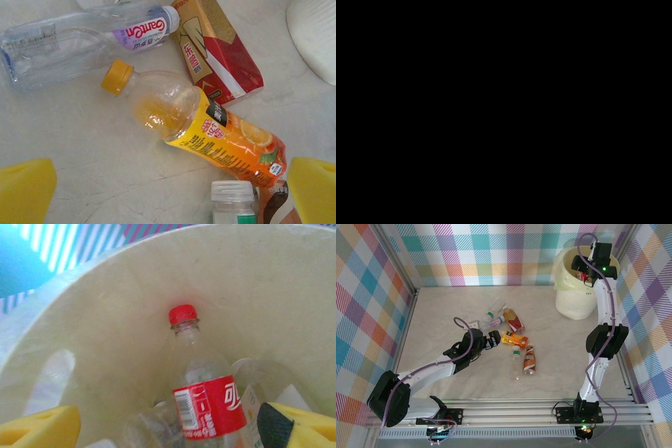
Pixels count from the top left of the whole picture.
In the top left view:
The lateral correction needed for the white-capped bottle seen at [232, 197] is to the right.
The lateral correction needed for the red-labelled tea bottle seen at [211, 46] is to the right.
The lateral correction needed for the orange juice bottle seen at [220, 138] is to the right.
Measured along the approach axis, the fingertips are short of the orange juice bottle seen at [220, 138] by 0.102 m.
